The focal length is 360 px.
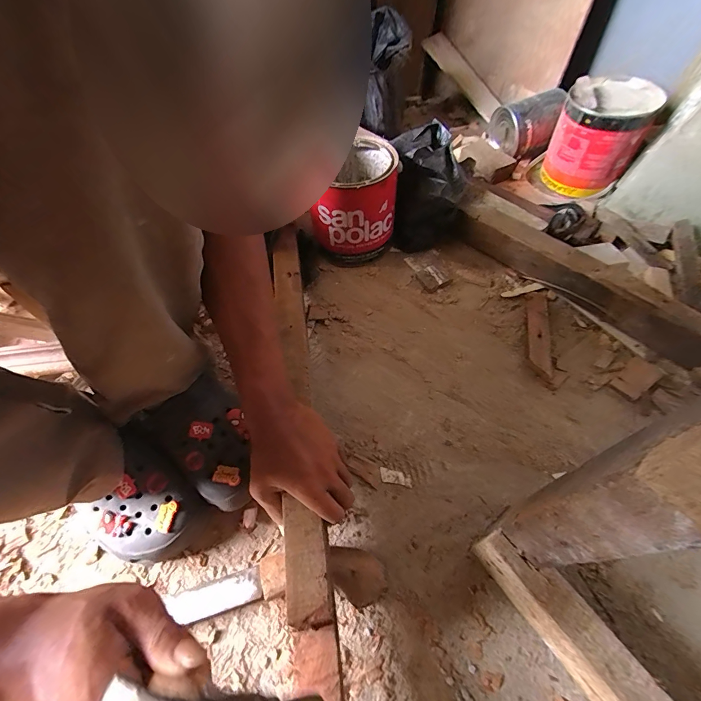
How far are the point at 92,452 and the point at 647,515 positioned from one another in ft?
1.46

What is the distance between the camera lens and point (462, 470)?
17.70 inches

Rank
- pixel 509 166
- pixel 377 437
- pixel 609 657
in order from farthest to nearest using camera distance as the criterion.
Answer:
1. pixel 509 166
2. pixel 377 437
3. pixel 609 657

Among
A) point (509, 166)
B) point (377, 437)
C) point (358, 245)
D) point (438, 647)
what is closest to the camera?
point (438, 647)

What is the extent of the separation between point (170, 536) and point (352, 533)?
0.20 meters

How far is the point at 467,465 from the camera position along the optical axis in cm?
45.3

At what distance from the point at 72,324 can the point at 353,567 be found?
0.34 metres

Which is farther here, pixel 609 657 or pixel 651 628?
pixel 651 628

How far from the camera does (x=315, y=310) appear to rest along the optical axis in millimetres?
594

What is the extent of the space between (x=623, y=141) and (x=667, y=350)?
1.340 ft

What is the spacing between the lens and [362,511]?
1.410 feet

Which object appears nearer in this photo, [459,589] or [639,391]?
[459,589]

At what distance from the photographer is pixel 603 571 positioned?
0.38 metres

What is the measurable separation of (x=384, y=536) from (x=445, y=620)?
0.320 ft

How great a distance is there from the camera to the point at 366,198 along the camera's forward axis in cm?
54.5

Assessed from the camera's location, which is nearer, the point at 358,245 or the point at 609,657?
the point at 609,657

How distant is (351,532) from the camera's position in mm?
418

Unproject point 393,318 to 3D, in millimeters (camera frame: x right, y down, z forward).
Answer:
(71, -52, 585)

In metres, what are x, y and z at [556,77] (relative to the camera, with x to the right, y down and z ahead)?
(0.441, -0.586, 0.761)

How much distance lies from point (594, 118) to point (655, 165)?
15.0cm

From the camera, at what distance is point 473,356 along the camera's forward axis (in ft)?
1.76

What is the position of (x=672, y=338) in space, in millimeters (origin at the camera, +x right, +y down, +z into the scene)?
(431, -15, 475)

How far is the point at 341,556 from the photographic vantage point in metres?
0.38
